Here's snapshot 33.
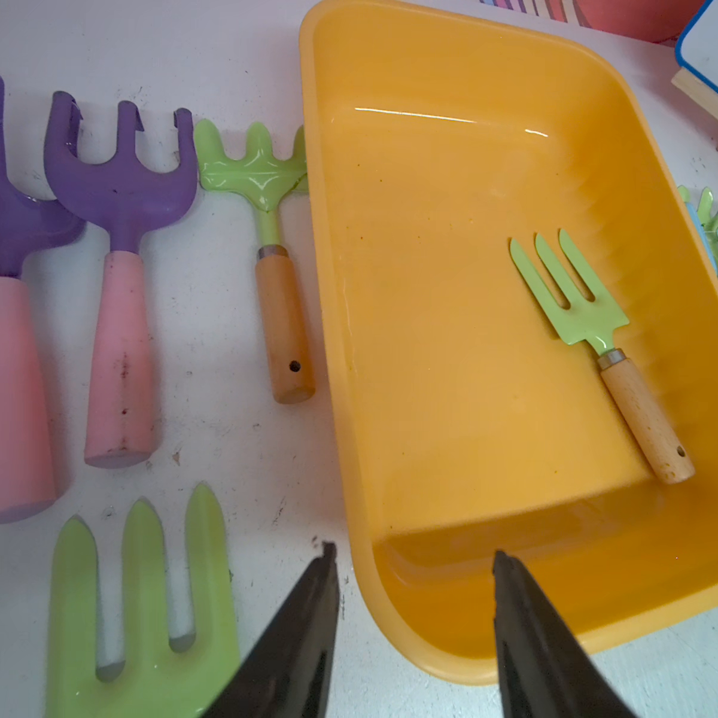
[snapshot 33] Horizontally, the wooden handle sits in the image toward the right.
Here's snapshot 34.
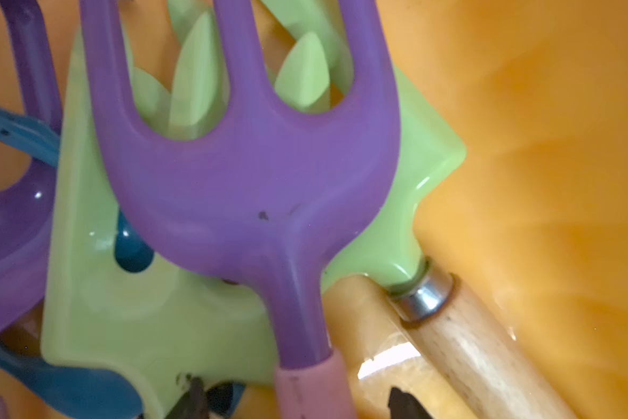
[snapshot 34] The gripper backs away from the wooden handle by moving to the left.
